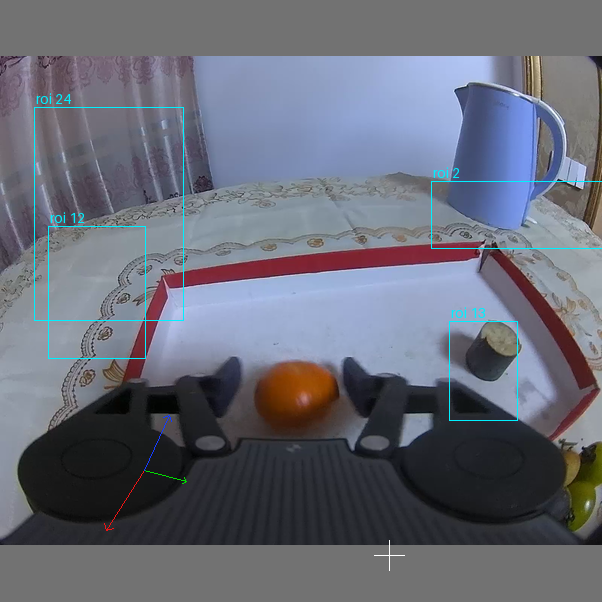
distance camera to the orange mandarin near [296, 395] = 126 millimeters
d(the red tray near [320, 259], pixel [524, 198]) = 389 millimeters
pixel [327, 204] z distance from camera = 406 millimeters
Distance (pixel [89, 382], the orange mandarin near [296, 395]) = 176 millimeters
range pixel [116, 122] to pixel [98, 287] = 741 millimeters
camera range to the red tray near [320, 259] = 231 millimeters
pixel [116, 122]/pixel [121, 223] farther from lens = Pixel [116, 122]
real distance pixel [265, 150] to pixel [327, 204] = 775 millimeters
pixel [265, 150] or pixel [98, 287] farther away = Pixel [265, 150]
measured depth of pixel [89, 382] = 172 millimeters
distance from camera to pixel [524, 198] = 328 millimeters
